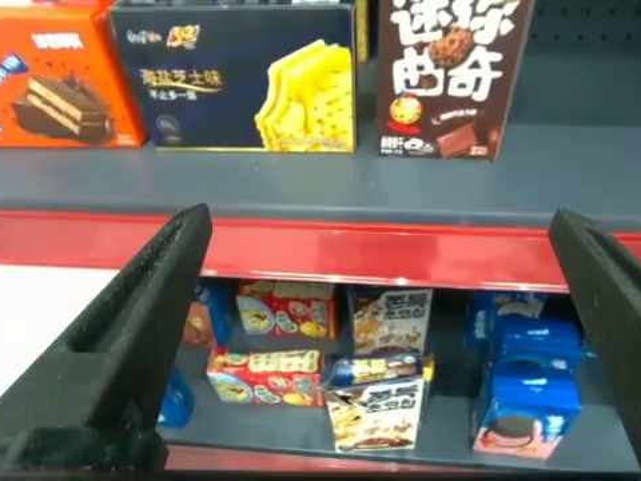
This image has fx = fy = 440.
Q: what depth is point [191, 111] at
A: 12.7 in.
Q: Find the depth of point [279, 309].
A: 25.2 in.
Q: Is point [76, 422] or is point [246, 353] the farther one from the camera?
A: Point [246, 353].
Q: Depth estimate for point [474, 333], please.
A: 24.9 in.
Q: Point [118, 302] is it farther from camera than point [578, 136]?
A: No.
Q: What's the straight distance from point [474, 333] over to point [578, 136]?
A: 14.4 in.
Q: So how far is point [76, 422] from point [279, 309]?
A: 22.8 in.
